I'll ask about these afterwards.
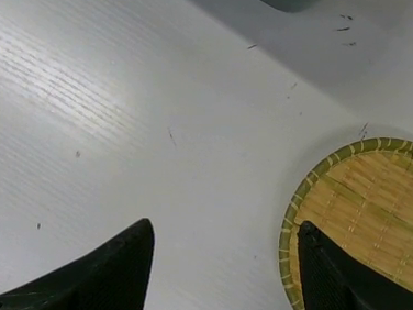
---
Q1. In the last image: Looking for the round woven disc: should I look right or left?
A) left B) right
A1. B)

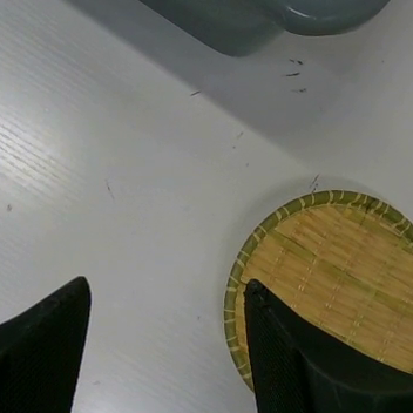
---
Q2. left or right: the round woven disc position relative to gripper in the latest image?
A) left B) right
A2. B)

